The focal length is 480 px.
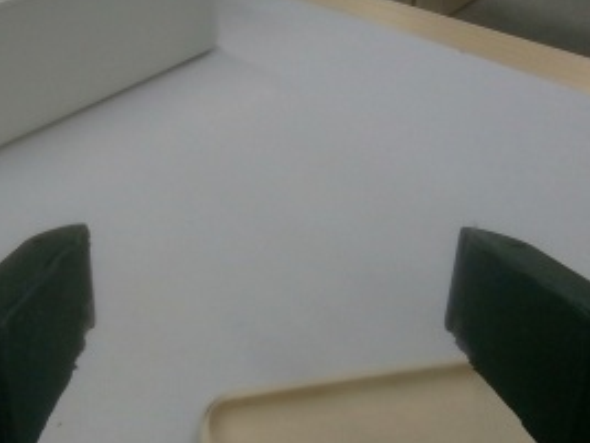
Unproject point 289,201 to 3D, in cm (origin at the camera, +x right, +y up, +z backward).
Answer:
(-0.4, 1.2, -28.9)

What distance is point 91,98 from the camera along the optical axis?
34.4cm

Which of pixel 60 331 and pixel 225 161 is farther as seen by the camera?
pixel 225 161

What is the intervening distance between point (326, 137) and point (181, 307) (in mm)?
159

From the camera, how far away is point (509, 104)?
14.12 inches

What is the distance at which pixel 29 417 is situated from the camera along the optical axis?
6.6cm

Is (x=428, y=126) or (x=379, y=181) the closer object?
(x=379, y=181)

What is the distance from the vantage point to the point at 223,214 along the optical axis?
28.0cm

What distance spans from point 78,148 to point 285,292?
187 millimetres

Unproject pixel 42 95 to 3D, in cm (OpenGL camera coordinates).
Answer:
(-17.8, 8.9, -31.6)

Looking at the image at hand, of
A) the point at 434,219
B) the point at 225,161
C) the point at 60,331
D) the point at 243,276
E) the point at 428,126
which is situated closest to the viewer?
the point at 60,331

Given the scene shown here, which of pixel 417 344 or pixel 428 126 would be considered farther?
pixel 428 126

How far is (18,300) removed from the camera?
6.4 cm

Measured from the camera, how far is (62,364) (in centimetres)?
7.7

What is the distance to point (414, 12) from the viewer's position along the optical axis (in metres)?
0.513

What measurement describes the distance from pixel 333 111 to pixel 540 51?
21.8cm

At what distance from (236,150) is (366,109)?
0.334ft

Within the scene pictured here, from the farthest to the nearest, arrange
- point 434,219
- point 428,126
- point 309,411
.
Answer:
1. point 428,126
2. point 434,219
3. point 309,411

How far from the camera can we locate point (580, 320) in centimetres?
7.2

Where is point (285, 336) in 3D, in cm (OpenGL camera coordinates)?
(-0.5, -5.4, -22.7)

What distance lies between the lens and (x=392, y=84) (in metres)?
0.377

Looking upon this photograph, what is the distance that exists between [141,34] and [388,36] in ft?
0.699

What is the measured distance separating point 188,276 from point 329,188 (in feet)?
0.338
